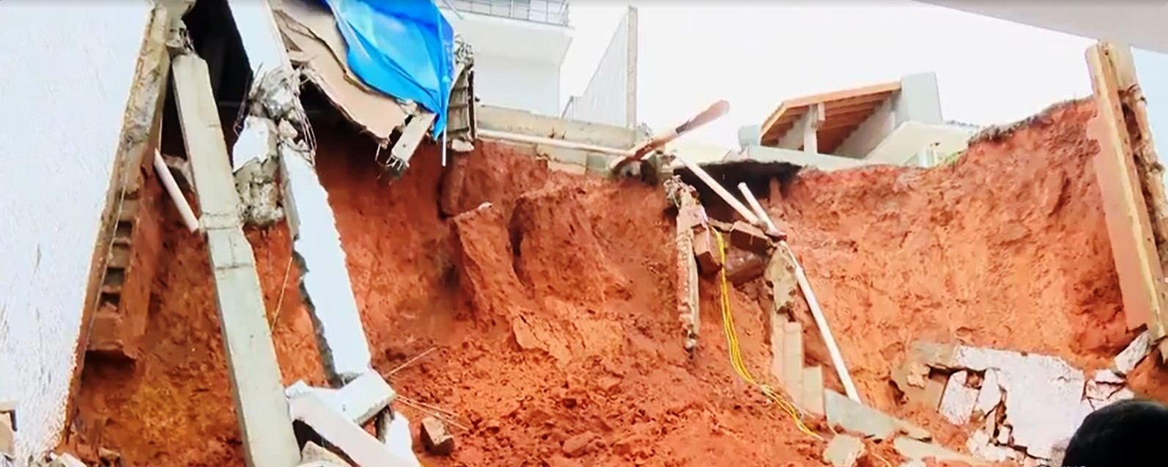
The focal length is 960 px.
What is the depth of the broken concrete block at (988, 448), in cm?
664.1
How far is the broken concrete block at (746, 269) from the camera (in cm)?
764.8
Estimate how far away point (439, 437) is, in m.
5.34
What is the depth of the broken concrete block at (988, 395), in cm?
689.5
